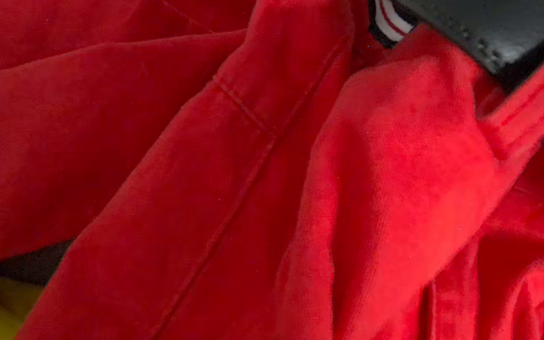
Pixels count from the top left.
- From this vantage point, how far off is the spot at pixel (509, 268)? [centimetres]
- About 15.8 cm
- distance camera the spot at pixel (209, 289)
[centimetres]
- About 12.8 cm
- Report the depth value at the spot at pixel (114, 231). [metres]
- About 0.127 m
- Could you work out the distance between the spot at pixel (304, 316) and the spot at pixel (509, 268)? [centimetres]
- About 12.4 cm
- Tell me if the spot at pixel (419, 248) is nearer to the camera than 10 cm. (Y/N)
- Y
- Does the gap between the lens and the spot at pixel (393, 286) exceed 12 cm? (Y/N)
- N
